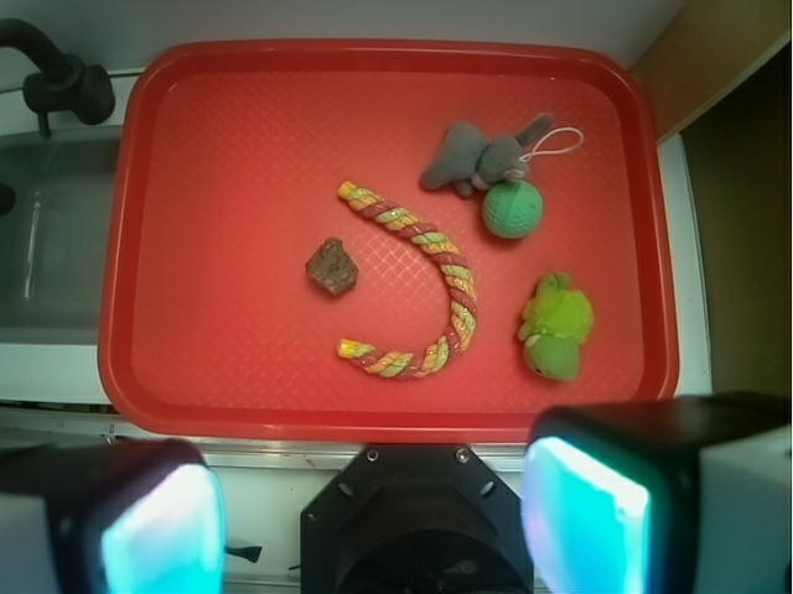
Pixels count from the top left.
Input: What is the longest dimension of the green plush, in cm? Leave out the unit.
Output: 7.0
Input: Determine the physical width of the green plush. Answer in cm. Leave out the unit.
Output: 4.5
